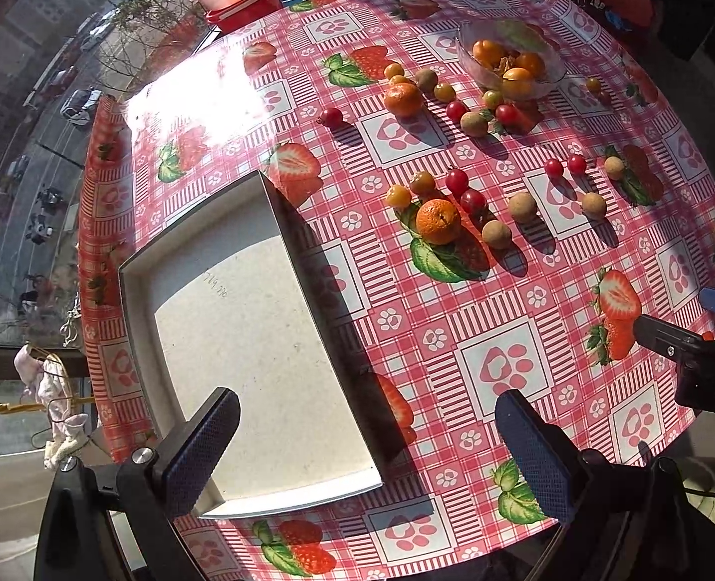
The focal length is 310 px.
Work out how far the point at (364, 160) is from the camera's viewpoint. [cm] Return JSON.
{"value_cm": 28.3}
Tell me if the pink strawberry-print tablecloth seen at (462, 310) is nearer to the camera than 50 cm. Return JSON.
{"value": true}
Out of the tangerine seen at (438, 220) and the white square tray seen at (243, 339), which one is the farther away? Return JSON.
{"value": "white square tray"}
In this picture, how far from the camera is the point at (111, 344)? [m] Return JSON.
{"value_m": 0.280}
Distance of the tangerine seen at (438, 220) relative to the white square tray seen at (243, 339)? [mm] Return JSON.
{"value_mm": 201}
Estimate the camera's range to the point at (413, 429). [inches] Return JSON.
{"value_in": 9.4}
